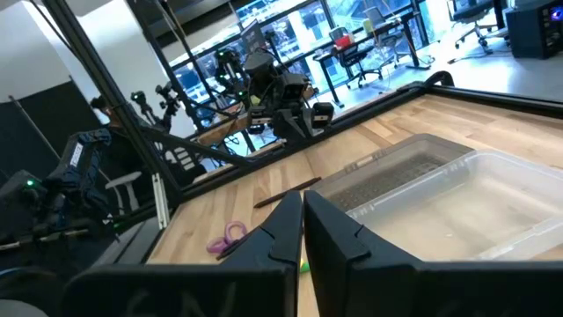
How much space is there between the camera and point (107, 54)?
2891 mm

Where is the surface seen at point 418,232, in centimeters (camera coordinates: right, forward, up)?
(15.9, 32.7, -8.4)

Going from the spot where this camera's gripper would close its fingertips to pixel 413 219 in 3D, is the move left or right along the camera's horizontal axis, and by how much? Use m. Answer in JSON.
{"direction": "right", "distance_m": 0.152}

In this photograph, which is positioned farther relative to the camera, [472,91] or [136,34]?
[136,34]

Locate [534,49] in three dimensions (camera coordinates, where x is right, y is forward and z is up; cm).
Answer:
(233.4, 259.9, 99.5)

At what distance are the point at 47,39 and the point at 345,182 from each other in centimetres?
289.2

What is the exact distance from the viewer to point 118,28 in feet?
9.430

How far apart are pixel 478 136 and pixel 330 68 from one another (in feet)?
11.562

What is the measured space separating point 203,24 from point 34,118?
194.8 centimetres

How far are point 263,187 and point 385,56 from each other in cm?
358.3

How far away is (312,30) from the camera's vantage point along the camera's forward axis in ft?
12.200

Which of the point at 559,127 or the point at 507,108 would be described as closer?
the point at 559,127

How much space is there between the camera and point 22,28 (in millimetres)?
2277

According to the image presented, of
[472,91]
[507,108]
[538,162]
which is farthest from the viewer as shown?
[472,91]

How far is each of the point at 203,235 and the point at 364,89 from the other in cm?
340.3

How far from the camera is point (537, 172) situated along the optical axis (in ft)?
1.075

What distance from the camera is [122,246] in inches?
26.41

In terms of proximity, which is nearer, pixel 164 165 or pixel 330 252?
pixel 330 252

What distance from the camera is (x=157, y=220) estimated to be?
709 mm

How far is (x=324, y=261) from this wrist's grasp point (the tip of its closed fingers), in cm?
3.2

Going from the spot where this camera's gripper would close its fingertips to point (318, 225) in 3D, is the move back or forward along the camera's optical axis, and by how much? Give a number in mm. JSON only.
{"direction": "back", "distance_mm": 28}

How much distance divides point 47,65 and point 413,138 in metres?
2.933

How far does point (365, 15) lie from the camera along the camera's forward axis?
11.924 ft

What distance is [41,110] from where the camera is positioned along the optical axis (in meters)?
2.256

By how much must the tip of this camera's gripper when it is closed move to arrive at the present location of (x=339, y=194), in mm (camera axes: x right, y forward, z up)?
(90, 369, -41)

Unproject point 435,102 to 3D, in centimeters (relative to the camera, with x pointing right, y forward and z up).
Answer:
(36.2, 65.9, 12.9)

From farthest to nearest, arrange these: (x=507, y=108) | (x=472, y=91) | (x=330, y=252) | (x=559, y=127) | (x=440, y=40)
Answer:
(x=440, y=40) > (x=472, y=91) > (x=507, y=108) > (x=559, y=127) > (x=330, y=252)
